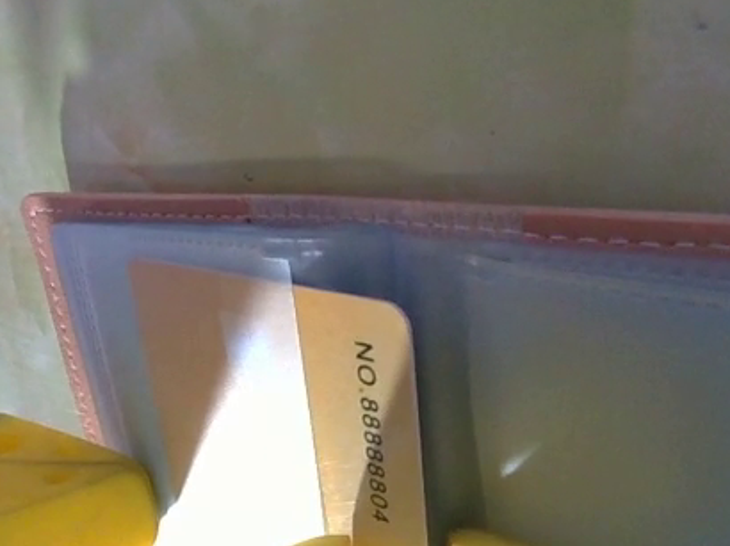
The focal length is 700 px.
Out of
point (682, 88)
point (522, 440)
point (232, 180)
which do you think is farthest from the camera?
point (232, 180)

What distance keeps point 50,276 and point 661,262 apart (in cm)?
11.5

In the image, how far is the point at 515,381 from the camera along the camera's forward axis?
3.22 inches

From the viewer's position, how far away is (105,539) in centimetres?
11.5

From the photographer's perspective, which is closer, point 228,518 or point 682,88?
point 682,88

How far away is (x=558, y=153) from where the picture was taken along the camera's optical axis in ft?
0.239

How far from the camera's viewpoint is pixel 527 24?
0.233ft

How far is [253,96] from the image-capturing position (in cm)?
9.7

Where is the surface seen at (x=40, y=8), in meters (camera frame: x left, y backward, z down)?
(0.057, -0.123, -0.046)

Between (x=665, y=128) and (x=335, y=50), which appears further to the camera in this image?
(x=335, y=50)

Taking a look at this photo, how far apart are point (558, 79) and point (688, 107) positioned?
0.013 meters

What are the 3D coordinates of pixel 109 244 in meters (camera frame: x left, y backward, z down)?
(0.043, -0.118, -0.005)

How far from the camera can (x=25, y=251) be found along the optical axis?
15.2 cm

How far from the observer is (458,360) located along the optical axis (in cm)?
8.6

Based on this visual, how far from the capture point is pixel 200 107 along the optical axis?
10.5 cm

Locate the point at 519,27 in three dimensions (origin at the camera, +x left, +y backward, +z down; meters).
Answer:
(-0.016, -0.072, -0.025)

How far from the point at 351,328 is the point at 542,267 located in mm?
25

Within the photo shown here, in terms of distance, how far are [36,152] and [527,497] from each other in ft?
0.367

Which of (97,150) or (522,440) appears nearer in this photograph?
(522,440)

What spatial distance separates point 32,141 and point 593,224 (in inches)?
4.41

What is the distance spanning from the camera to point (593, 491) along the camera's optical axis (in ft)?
0.262

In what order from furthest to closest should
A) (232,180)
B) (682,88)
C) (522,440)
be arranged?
(232,180) → (522,440) → (682,88)
